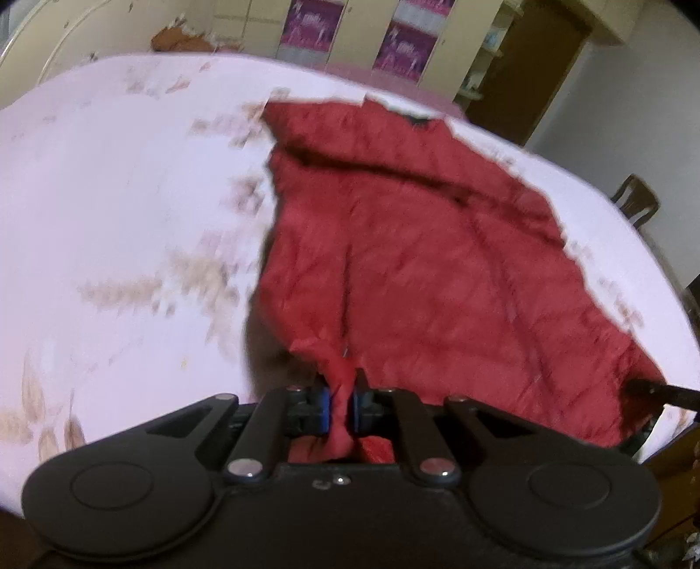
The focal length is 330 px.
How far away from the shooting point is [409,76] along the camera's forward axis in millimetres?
2135

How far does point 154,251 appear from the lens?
212 mm

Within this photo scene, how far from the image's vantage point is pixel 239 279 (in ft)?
0.73

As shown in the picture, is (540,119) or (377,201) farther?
(540,119)

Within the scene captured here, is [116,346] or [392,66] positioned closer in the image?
[116,346]

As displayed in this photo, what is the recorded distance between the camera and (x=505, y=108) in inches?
103.47

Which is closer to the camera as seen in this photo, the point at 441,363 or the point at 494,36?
the point at 441,363

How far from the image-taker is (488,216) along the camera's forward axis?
38.2cm

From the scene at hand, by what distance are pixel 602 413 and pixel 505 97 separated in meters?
3.43

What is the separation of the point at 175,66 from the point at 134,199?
1.587ft

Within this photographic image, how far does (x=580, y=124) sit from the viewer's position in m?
2.21

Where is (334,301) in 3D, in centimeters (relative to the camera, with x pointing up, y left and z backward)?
(-0.4, 0.6, -22.2)

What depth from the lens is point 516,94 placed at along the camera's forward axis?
97.62 inches

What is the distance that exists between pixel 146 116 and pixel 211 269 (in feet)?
1.01

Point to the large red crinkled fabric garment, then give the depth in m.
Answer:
(415, 263), 0.266 m

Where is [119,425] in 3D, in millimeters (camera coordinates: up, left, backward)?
(-71, 123, -136)

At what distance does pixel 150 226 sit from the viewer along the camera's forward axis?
0.738 feet

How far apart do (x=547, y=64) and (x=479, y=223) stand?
11.300 ft
